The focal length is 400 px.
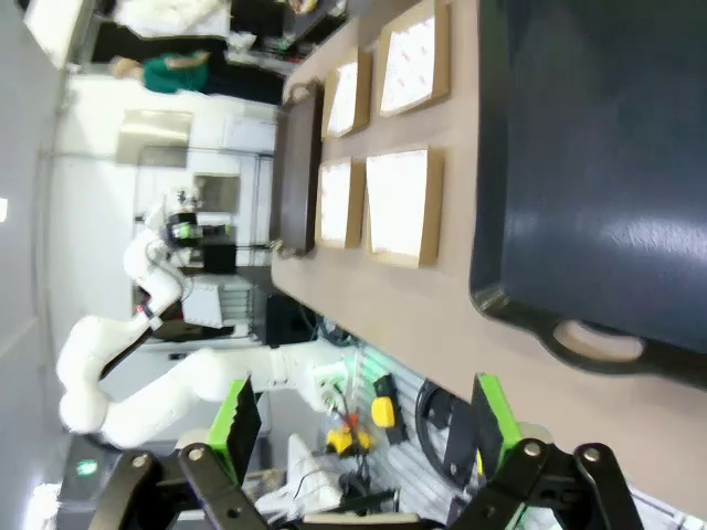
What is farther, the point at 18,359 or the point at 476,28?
the point at 18,359

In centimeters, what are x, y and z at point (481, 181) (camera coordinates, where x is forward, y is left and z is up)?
(37.4, -12.4, 9.1)

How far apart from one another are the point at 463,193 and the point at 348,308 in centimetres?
32.8

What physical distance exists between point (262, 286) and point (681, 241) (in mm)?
1785

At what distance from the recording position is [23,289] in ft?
9.130

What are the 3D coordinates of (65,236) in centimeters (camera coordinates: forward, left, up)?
(341.4, 301.5, 39.3)

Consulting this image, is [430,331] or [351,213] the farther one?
[351,213]

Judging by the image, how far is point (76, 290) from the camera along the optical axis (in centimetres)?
352.7

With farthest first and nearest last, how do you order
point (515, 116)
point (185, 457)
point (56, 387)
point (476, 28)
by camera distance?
point (56, 387) → point (476, 28) → point (515, 116) → point (185, 457)

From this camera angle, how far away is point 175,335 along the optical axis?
383.8 centimetres

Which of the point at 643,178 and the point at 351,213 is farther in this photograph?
the point at 351,213

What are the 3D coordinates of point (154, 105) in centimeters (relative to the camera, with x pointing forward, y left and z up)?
(361.0, 211.7, 178.5)

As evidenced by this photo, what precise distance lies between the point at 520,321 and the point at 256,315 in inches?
65.58

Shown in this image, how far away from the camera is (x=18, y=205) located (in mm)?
2598

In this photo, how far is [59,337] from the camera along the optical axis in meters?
3.473

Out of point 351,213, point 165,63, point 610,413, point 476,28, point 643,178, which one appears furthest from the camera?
point 165,63

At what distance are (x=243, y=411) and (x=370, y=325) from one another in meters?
0.506

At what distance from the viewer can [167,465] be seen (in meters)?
0.098

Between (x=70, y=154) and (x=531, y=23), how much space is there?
447.5cm

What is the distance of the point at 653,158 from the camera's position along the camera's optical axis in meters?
0.233

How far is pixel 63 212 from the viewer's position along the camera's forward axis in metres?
3.374

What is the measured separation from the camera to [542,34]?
310 mm

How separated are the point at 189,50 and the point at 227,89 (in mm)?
429
